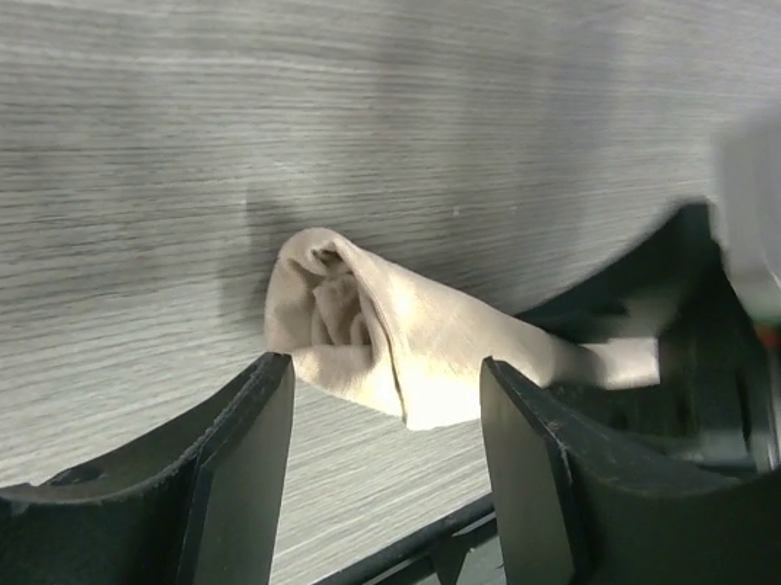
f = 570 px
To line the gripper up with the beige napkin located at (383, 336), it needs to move 0.1 centimeters to the left.
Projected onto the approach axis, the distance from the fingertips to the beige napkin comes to 2.2 centimeters.
